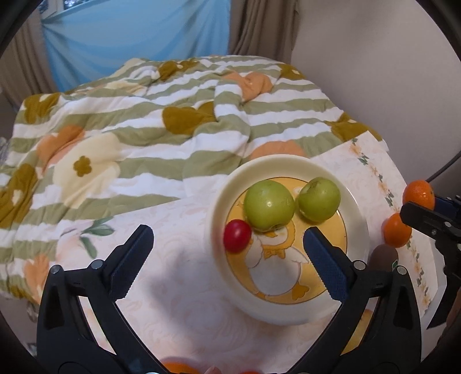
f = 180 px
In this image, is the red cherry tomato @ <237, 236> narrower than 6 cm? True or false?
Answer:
True
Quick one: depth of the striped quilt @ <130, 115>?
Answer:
Approximately 53.2 cm
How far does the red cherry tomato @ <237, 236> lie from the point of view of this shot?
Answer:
Approximately 16.6 cm
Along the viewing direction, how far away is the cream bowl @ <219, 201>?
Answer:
Approximately 18.4 cm
